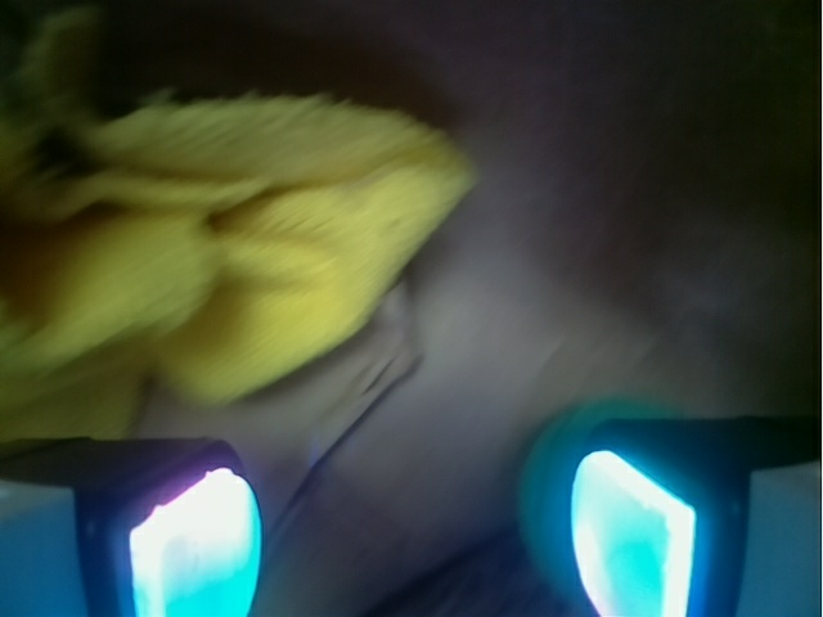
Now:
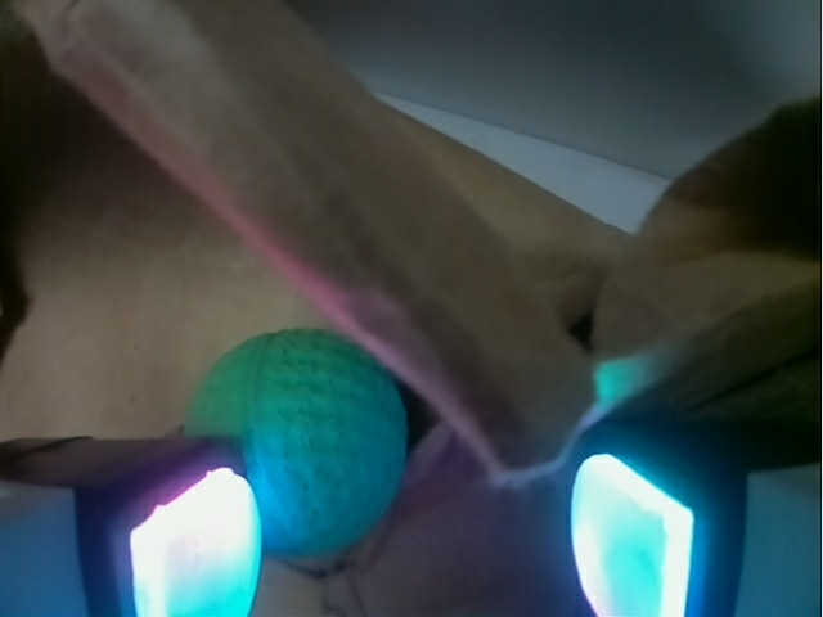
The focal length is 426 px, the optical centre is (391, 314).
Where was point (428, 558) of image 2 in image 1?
out of view
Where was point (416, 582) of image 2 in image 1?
out of view
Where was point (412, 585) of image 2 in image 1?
out of view
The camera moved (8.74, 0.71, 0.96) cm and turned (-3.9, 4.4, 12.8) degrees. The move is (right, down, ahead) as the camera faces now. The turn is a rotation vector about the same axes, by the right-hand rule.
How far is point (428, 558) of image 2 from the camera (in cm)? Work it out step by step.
In image 1: out of view, so can't triangulate
Depth ≈ 9.2 cm
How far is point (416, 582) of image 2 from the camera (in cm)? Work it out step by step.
In image 1: out of view, so can't triangulate
Depth ≈ 9.2 cm
